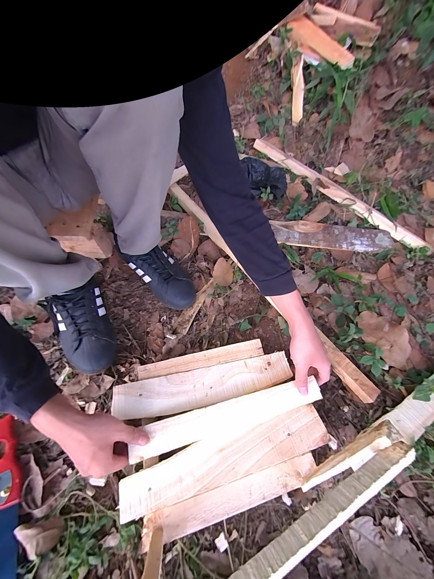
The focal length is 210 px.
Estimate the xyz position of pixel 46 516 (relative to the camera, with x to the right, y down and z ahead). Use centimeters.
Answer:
(-26.5, 35.3, 33.2)

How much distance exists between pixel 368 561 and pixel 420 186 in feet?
3.299

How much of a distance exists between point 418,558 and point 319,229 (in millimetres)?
677

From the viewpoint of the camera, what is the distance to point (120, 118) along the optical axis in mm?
186

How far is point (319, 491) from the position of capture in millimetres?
357

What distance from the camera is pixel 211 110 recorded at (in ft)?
0.871

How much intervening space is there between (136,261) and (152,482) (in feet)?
1.364

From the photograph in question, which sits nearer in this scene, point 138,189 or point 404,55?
point 138,189

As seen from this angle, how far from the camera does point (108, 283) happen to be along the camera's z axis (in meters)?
0.556

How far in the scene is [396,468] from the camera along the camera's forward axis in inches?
7.25

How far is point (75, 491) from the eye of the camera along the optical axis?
343mm

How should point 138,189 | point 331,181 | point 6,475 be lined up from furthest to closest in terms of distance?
1. point 331,181
2. point 6,475
3. point 138,189

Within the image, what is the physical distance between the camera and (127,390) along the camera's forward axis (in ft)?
1.310

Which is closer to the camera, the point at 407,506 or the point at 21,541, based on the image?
the point at 21,541

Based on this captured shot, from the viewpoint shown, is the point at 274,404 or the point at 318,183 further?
the point at 318,183

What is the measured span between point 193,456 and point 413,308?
627 millimetres

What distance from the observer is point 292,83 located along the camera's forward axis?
82.6 cm

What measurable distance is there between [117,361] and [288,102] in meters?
1.095

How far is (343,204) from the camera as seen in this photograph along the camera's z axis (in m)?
0.709

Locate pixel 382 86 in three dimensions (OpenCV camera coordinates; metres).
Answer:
(0.636, -0.780, 0.817)

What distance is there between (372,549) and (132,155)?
642 mm

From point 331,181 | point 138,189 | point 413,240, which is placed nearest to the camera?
point 138,189

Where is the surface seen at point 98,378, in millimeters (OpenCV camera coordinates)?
(-245, 183, 439)
